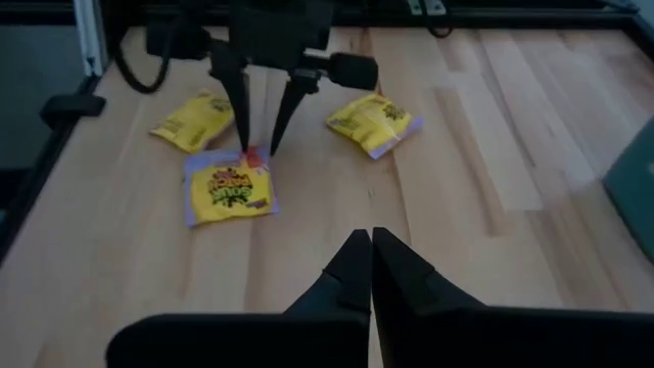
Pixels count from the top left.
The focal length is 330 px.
What's the range from the camera to pixel (69, 142)? Reply in plain English. Answer: The distance between the lens and pixel (69, 142) is 337 mm.
What's the range from the camera to pixel (442, 141)? Reply in plain English. Answer: The distance between the lens and pixel (442, 141) is 356 mm.
What's the range from the camera to pixel (212, 245)? Reply in plain English. Answer: The distance between the lens and pixel (212, 245) is 278 mm.
What's the range from the camera to pixel (385, 137)? Reply in plain English. Answer: The distance between the lens and pixel (385, 137) is 340 mm.
What's the range from the camera to pixel (311, 96)? Reply in plain English. Answer: The distance between the lens and pixel (311, 96) is 389 mm.
What's the range from the camera to pixel (348, 143)? Reply in plain English. Answer: The distance between the lens and pixel (348, 143) is 349 mm.
How much distance separates the camera from pixel (261, 306)? Reply in plain English. Answer: Pixel (261, 306) lies at roughly 252 mm from the camera.
I need the actual distance from pixel (348, 143) to pixel (212, 245), not the on-screen one. Reply in plain English. Answer: In the real scene, pixel (348, 143) and pixel (212, 245) are separated by 168 mm, point to point.
